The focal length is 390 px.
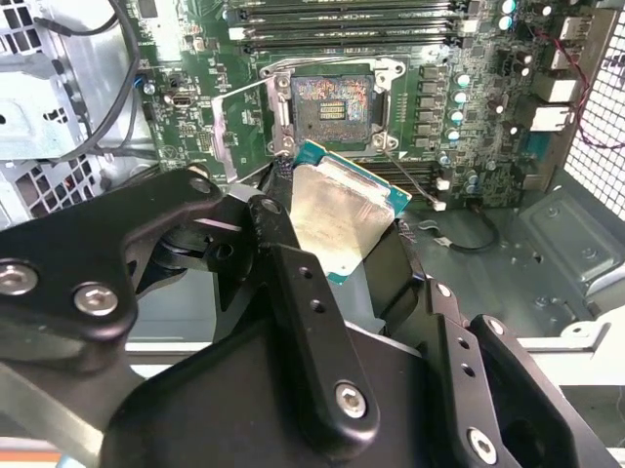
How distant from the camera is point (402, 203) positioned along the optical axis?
5.67 inches

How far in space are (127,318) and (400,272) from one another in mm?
91

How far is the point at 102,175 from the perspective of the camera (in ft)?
1.121

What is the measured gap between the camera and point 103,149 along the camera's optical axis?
322 mm

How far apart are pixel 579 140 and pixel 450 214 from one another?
0.358 feet

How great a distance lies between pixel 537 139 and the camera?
29.1 cm

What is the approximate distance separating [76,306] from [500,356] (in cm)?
9.7

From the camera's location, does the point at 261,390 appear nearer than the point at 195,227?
Yes

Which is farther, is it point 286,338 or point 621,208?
point 621,208

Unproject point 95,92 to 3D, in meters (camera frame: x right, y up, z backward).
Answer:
(-0.167, 0.109, -0.298)

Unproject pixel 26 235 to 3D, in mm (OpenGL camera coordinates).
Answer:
(-48, -1, -65)

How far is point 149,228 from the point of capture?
0.082 m

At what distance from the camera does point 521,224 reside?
28.3 cm

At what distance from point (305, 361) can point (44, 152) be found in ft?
0.767

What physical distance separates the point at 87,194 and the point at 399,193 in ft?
0.932

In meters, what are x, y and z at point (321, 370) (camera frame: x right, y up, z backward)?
(0.002, -0.023, -0.064)

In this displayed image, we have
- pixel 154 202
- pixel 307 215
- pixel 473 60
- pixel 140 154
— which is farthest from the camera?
pixel 140 154

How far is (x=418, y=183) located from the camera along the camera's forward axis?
321mm

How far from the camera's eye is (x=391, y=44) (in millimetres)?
262

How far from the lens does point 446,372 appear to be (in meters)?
0.080

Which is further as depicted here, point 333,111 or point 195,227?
point 333,111

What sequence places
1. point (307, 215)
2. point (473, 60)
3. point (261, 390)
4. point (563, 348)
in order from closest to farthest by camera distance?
point (261, 390)
point (307, 215)
point (563, 348)
point (473, 60)

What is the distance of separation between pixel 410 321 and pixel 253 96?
0.742ft
